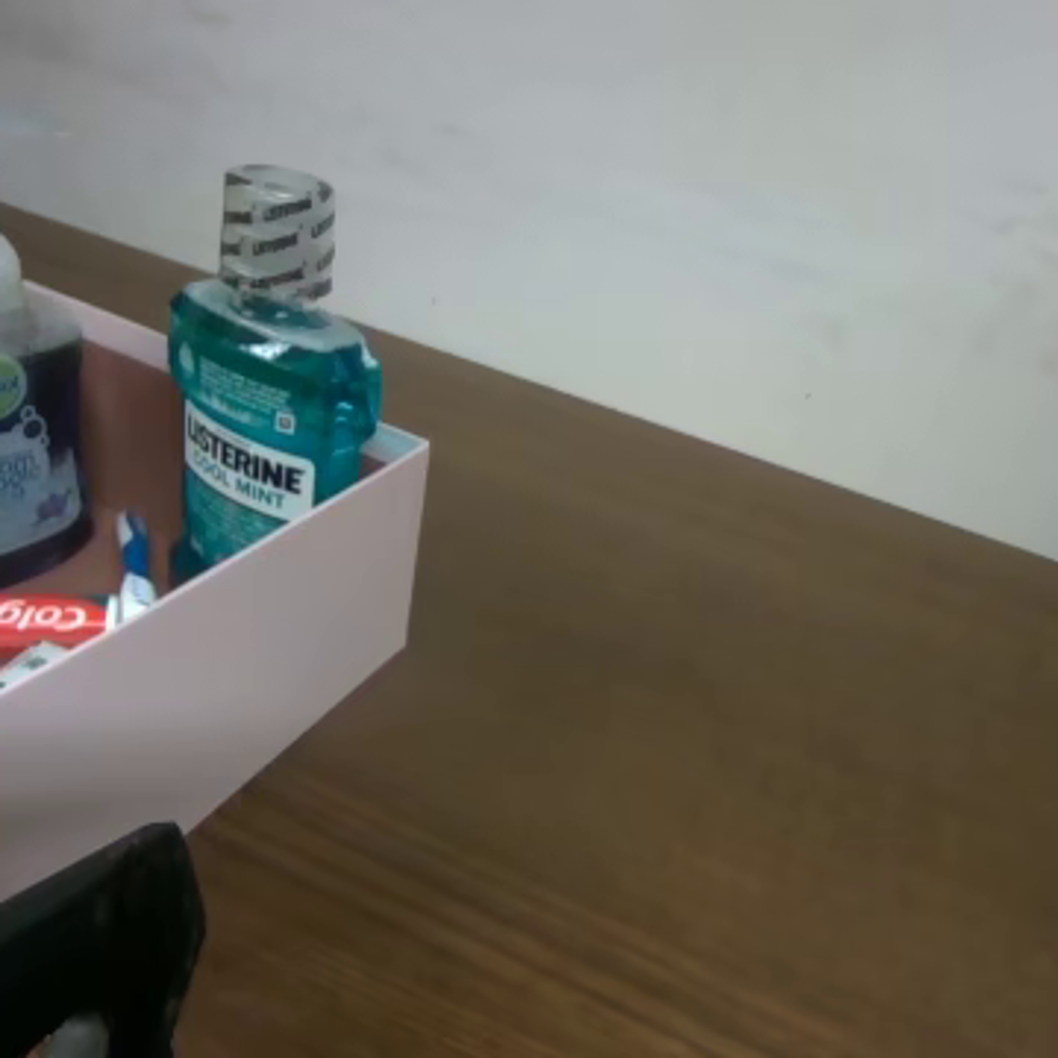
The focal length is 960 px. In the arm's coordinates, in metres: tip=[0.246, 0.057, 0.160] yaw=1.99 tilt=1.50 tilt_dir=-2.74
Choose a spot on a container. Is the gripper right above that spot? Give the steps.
Container: at (166, 706)
Going straight down, the gripper lands: below the image
Offset right in the image: about -0.108 m
Offset up in the image: about 0.131 m
Image right, in the arm's axes = (cos(yaw), sin(yaw)) = (cos(1.99), sin(1.99)) = (-0.407, 0.913)
Image up, in the arm's axes = (-sin(yaw), cos(yaw)) = (-0.913, -0.407)
Move = offset right * image right + offset up * image up = -0.108 * (-0.407, 0.913) + 0.131 * (-0.913, -0.407) = (-0.076, -0.152) m
Goal = tip + move = (0.246, 0.057) + (-0.076, -0.152) = (0.170, -0.095) m
Length of the move = sqrt((-0.076)^2 + (-0.152)^2) = 0.170 m
Lined up (within 0.02 m)? 0.170 >= 0.02, so no
